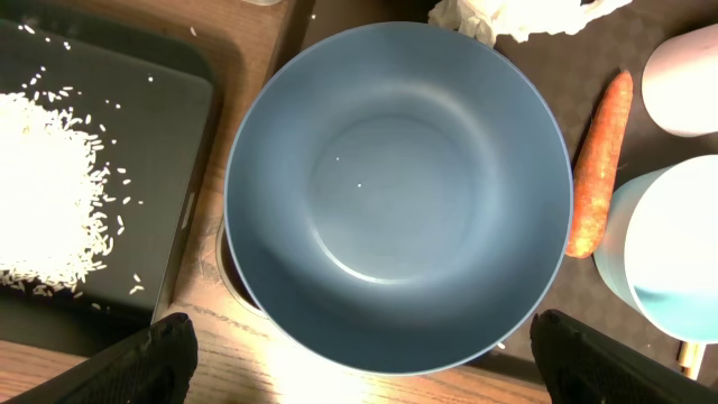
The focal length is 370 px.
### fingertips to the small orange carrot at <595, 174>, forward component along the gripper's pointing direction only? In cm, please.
15.7 cm

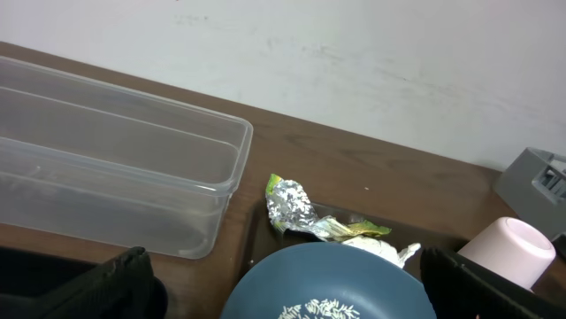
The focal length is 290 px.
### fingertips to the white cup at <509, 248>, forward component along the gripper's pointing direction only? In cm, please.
15.3 cm

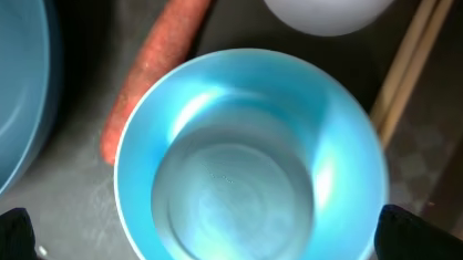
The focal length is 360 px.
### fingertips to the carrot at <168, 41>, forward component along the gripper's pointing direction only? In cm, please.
11.5 cm

